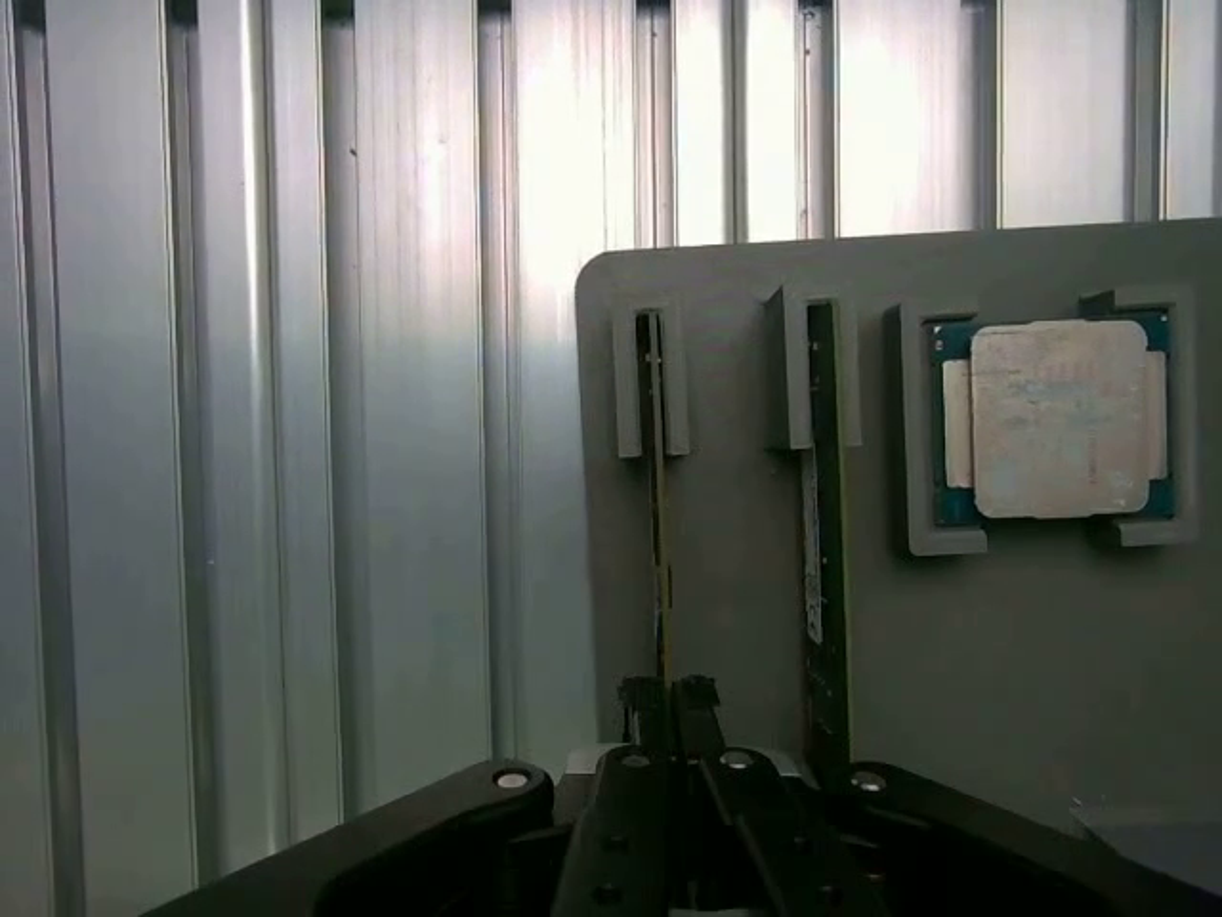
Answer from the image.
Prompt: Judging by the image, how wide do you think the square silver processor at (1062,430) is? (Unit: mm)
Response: Something like 43 mm.

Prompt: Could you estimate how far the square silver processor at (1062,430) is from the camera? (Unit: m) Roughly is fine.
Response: Approximately 0.16 m.

